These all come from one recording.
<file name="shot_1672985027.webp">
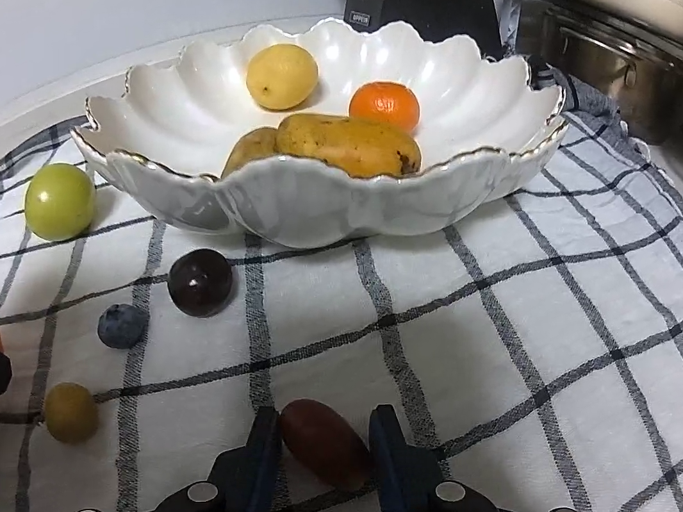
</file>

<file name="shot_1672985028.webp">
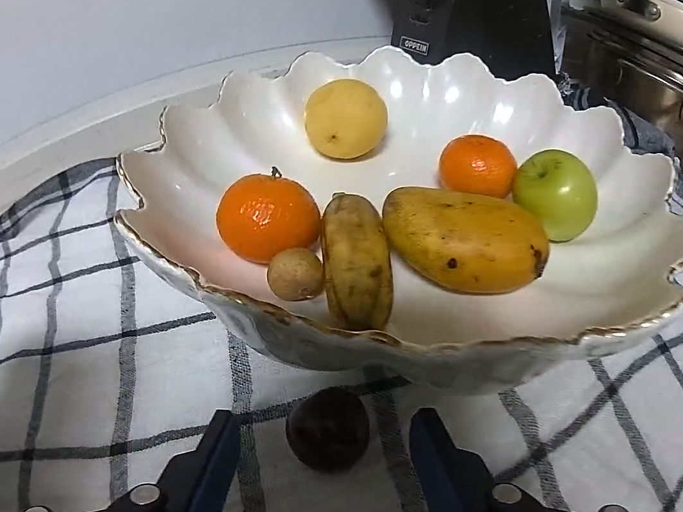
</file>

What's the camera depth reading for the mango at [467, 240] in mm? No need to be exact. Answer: I'd say 148 mm.
